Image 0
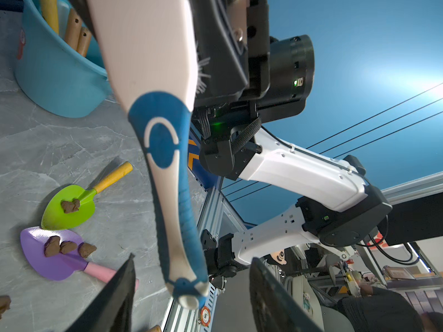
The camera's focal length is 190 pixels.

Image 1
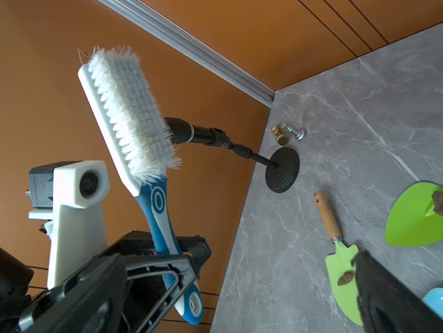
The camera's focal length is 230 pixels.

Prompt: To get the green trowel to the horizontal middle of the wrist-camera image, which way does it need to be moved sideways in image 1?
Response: Left.

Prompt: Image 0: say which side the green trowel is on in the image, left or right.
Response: Left.

